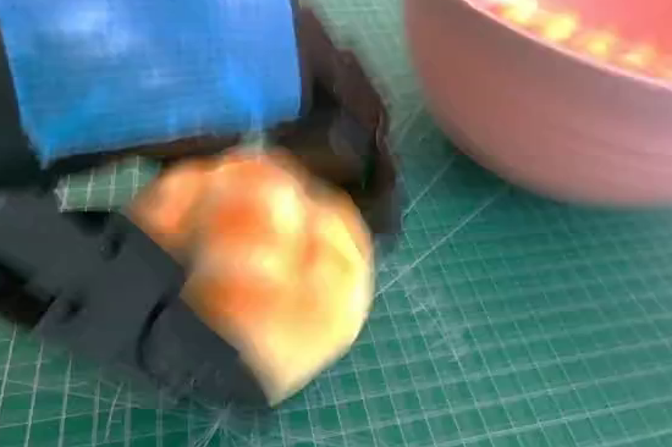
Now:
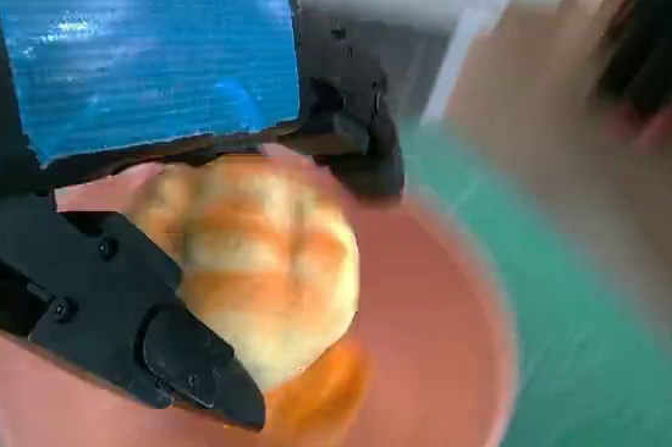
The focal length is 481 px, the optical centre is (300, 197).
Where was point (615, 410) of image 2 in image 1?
out of view
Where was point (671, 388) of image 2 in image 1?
out of view
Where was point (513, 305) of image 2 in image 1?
out of view
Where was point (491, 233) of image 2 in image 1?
out of view
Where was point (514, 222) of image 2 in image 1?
out of view
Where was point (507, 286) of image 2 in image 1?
out of view
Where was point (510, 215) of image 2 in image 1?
out of view
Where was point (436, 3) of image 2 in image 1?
out of view
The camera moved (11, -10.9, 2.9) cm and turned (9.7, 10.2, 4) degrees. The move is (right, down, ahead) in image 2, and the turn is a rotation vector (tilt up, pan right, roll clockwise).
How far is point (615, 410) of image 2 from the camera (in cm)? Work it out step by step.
Same point in image 1: out of view, so can't triangulate
Estimated depth ≈ 27.6 cm
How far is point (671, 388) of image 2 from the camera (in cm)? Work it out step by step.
Same point in image 1: out of view, so can't triangulate
Estimated depth ≈ 29.5 cm
